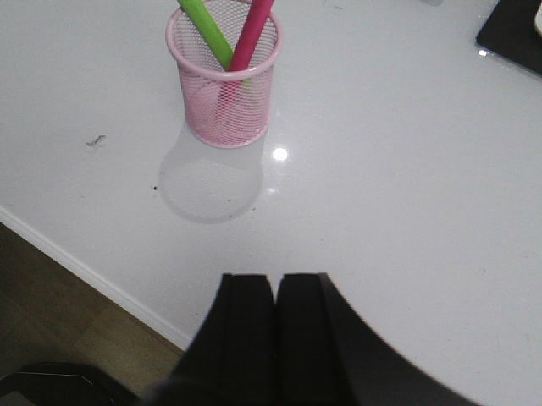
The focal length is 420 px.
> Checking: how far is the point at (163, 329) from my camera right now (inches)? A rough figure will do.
12
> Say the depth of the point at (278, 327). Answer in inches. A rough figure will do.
4
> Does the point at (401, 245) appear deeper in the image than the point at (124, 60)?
No.
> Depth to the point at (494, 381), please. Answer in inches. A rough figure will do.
12
